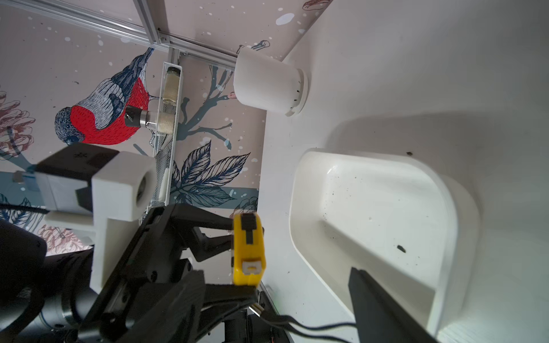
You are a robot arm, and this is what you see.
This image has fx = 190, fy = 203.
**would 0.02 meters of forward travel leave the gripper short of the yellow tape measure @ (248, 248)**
yes

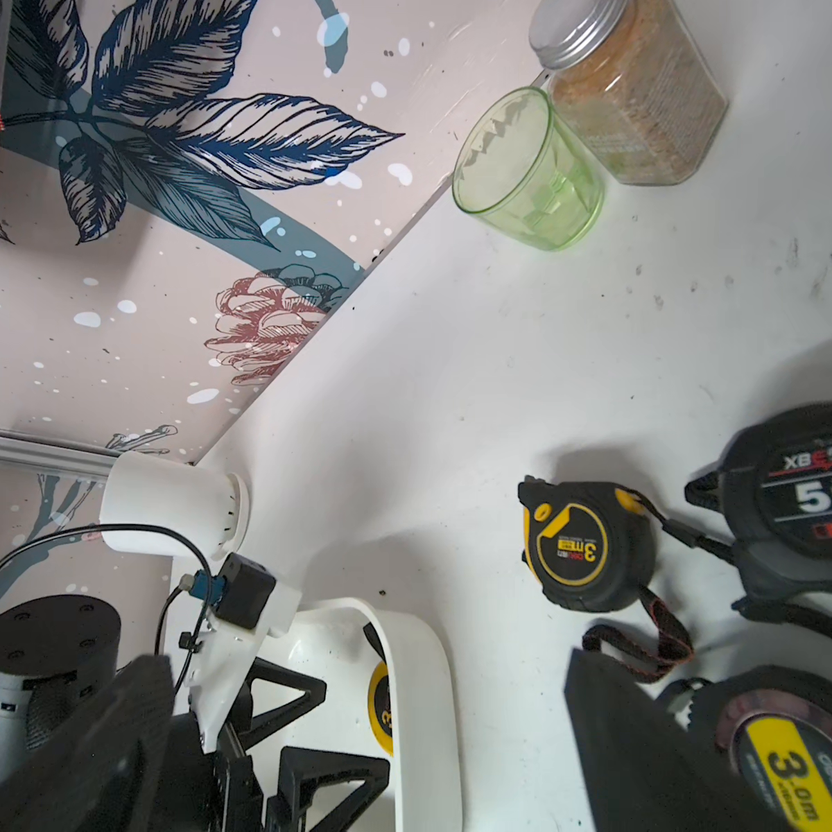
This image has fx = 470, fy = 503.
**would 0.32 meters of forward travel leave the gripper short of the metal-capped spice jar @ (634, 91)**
no

